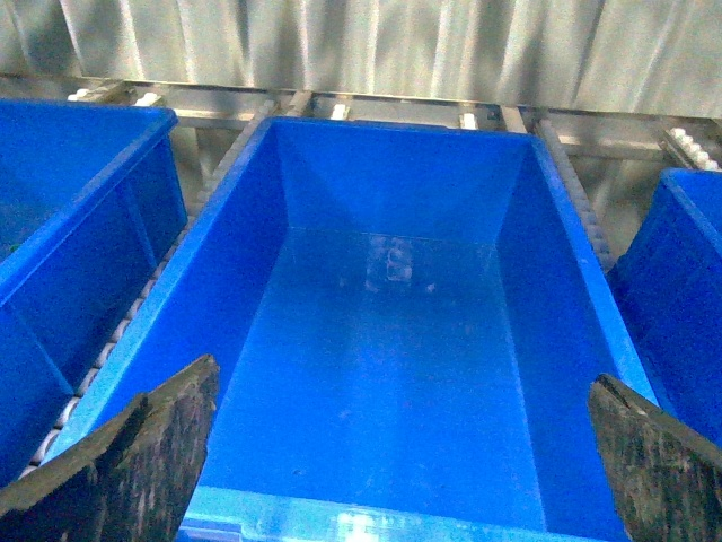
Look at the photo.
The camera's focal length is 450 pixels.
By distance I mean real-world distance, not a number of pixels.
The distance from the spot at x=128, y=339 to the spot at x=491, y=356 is 38.4 centimeters.
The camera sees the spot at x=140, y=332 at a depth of 30.6 centimeters.
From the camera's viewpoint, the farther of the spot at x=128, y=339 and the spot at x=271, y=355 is the spot at x=271, y=355.
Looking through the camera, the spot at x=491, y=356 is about 52.5 centimeters away.
